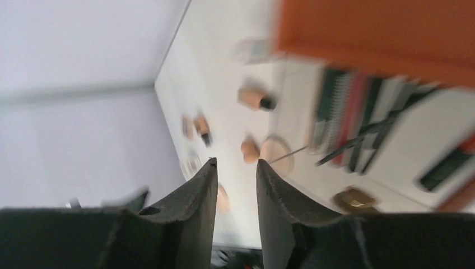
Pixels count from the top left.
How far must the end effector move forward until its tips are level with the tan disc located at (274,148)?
216 millimeters.
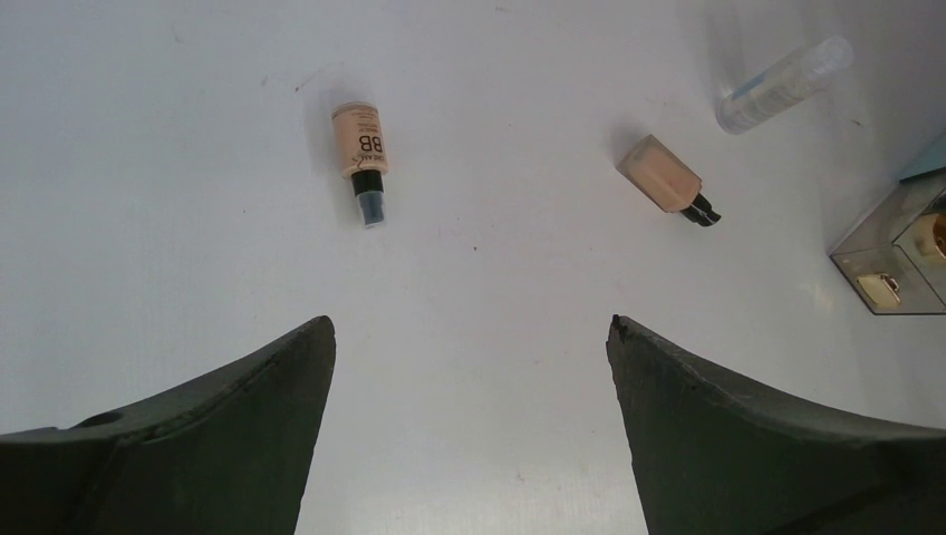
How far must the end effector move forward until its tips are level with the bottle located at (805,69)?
292 millimeters.
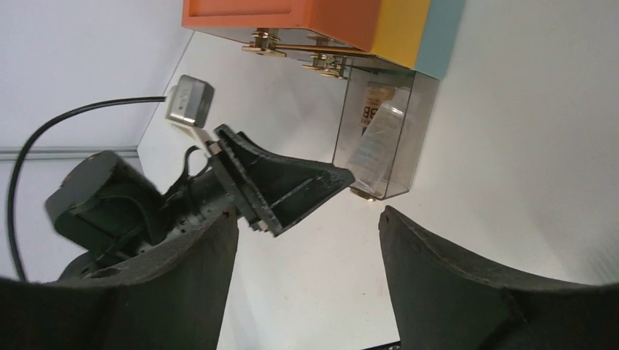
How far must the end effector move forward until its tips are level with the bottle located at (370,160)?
159 millimeters.
